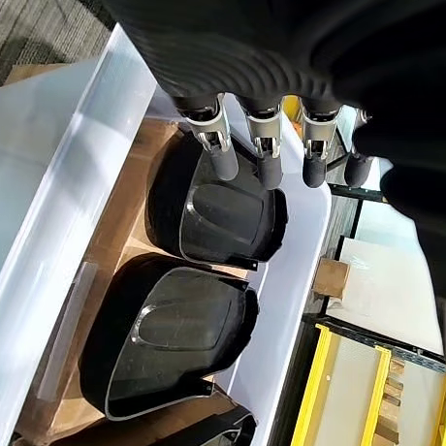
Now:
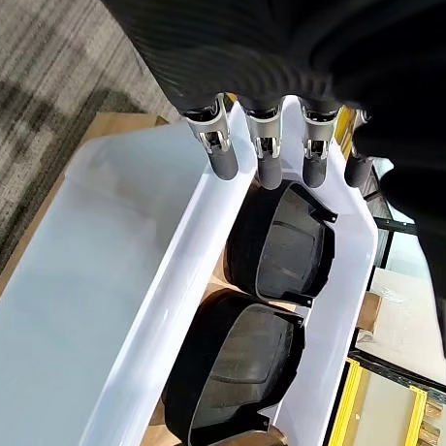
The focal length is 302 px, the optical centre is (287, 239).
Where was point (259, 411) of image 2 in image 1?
[203, 377]
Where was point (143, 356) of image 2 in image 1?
[14, 321]
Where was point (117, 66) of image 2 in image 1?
[35, 11]
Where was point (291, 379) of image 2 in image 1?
[244, 344]
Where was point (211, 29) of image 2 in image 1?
on the gripper
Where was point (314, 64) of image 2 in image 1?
on the gripper
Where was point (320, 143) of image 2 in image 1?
on the gripper
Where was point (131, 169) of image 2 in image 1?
[28, 119]
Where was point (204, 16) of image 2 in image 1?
on the gripper
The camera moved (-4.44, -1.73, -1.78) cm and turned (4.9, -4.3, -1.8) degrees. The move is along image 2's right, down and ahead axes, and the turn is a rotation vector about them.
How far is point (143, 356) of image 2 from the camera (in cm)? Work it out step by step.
In image 1: (14, 321)
Lens distortion: small
With the camera's turn undone = (14, 321) rotated by (-4.9, 4.3, 1.8) degrees = (44, 335)
Disparity in x = 44 − 143 = -99 px
Pixels from centre = 44 − 287 = -243 px
Depth = (focal length × move right − pixels from centre × move ahead) ÷ disparity = (302 × (-4.44) − (-243) × (-1.78)) ÷ (-99) = (-1340.88 − 432.54) ÷ (-99) = -1773.42 ÷ (-99) = 17.9 cm
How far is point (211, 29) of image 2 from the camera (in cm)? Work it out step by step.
In image 1: it moves with the camera, so can't triangulate
Depth ≈ 6.3 cm
